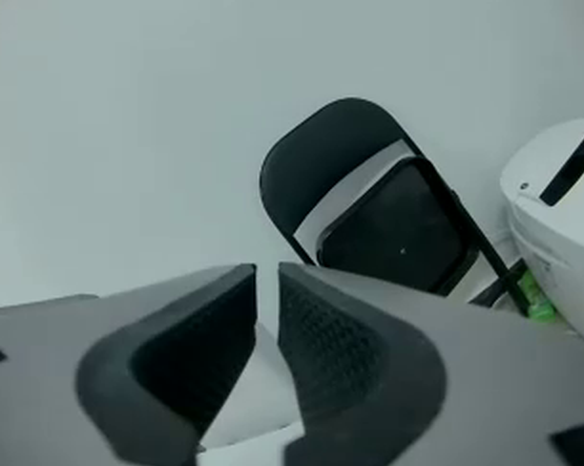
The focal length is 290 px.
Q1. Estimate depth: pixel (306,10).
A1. 67.7 centimeters

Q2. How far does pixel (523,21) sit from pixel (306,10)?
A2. 79.5 centimeters

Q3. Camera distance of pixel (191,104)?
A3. 77.7 centimeters

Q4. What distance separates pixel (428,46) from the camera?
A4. 72.5 centimeters

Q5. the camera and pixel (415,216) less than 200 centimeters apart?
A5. Yes

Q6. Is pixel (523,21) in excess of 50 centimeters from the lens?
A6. Yes

